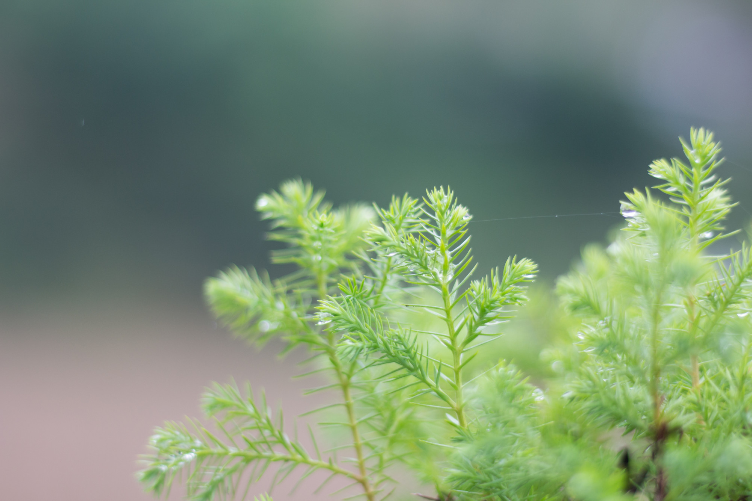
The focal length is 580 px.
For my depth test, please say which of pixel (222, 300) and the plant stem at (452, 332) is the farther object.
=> pixel (222, 300)
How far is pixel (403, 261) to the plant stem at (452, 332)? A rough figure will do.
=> approx. 2 cm
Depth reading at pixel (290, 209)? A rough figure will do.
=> approx. 16 cm
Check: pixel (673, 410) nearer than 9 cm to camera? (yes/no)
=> no
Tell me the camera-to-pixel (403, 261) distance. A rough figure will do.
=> approx. 12 cm
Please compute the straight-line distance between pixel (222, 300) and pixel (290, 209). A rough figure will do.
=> approx. 3 cm
